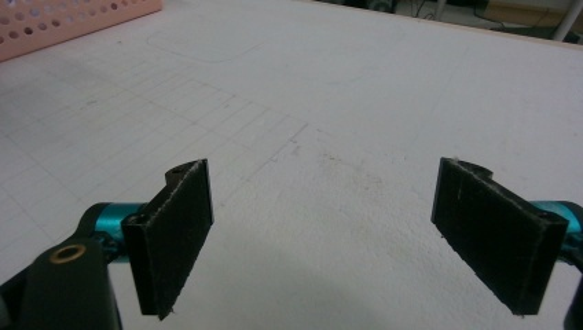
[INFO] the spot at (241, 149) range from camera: 21.3 centimeters
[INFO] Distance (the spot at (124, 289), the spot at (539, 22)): 244.5 centimeters
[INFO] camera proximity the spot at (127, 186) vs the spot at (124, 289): the spot at (124, 289)
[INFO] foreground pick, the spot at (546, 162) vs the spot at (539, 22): the spot at (546, 162)
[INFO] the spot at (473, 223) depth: 8.2 centimeters
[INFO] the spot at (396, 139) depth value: 21.4 centimeters
